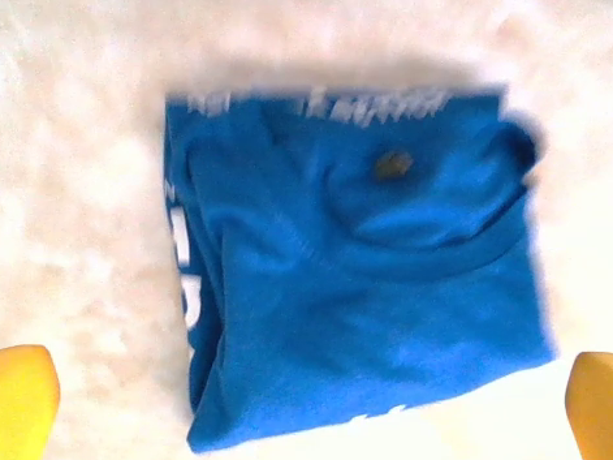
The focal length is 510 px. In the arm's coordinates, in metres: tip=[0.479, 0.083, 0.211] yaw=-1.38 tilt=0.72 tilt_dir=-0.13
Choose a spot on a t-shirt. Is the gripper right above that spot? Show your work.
T-shirt: at (349, 227)
Where the gripper would land: (225, 333)
Offset right in the picture ~ 0.055 m
Offset up in the picture ~ 0.049 m
Picture right, in the arm's axes = (cos(yaw), sin(yaw)) = (cos(-1.38), sin(-1.38)) = (0.190, -0.982)
Picture up, in the arm's axes = (-sin(yaw), cos(yaw)) = (0.982, 0.190)
Move = offset right * picture right + offset up * picture up = 0.055 * (0.190, -0.982) + 0.049 * (0.982, 0.190) = (0.059, -0.045) m
Goal = tip + move = (0.479, 0.083) + (0.059, -0.045) = (0.538, 0.038) m
Distance to move = sqrt(0.059**2 + (-0.045)**2) = 0.074 m
Lined up (within 0.02 m)? 0.074 >= 0.02, so no
